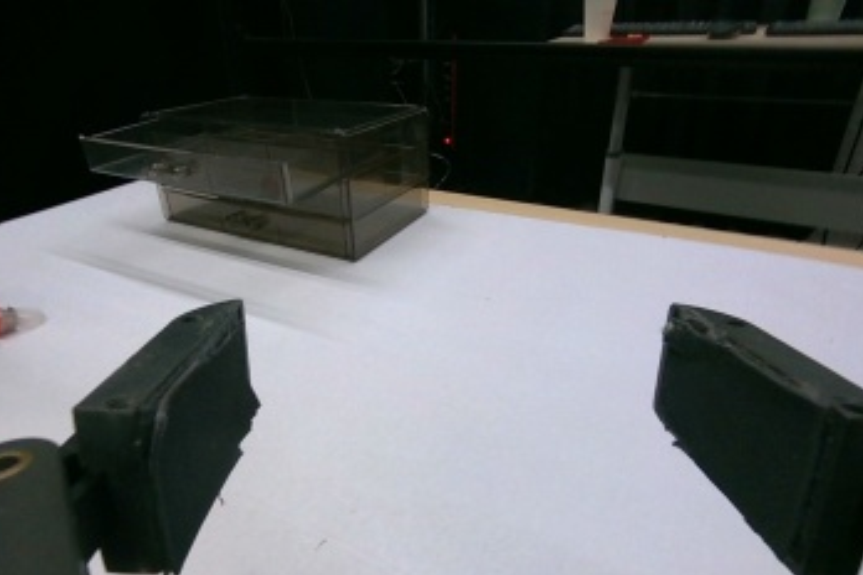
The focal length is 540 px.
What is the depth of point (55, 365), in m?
0.33
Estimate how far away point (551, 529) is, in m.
0.21
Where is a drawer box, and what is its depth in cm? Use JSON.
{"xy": [266, 174], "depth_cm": 36.6}
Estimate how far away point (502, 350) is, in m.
0.32
